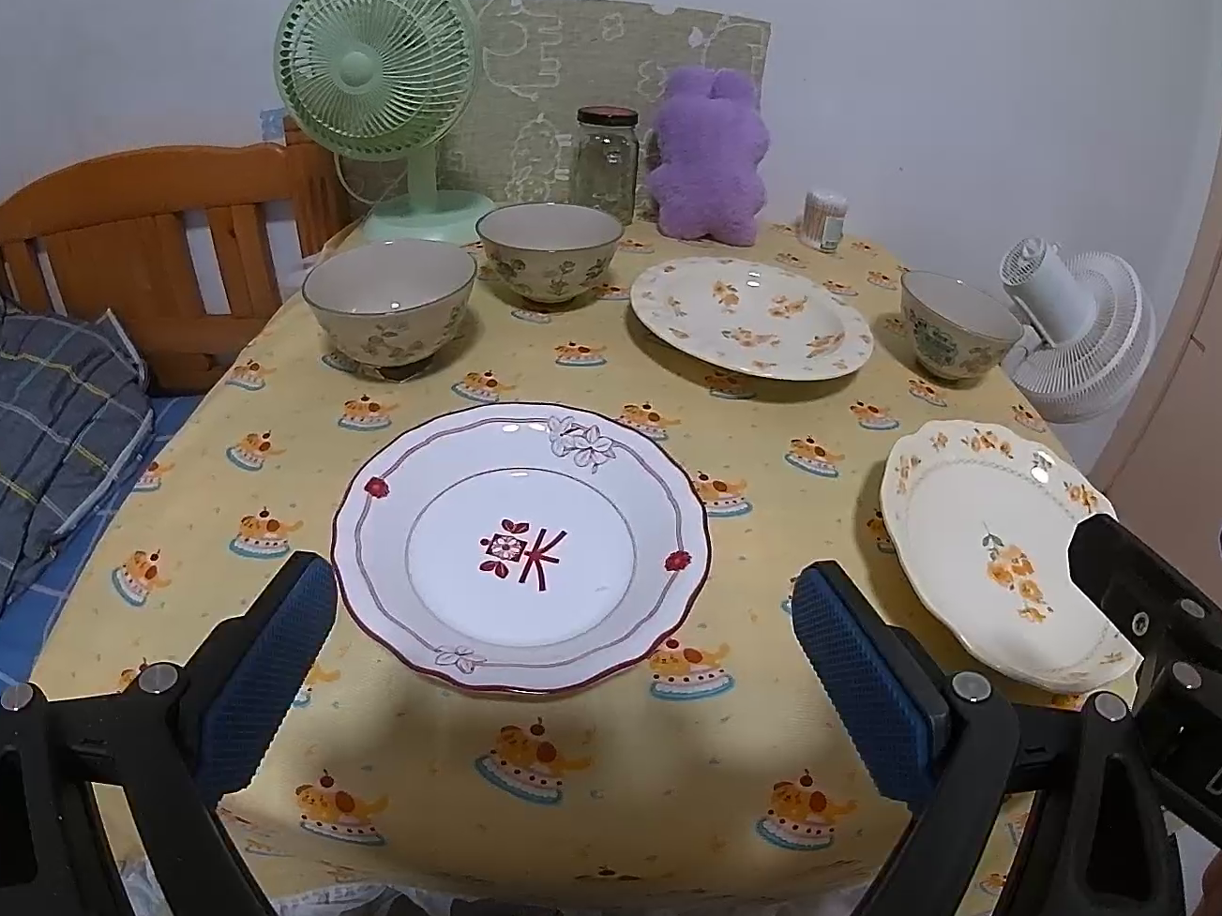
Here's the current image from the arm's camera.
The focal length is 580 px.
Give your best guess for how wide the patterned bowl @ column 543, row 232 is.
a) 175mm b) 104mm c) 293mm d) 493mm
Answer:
b
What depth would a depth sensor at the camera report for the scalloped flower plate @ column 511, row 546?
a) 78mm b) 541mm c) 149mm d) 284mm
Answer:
d
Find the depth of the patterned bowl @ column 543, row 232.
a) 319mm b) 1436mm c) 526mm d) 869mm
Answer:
c
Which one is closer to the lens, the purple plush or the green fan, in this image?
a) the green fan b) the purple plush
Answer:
a
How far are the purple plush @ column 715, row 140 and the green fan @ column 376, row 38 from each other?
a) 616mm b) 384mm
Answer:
b
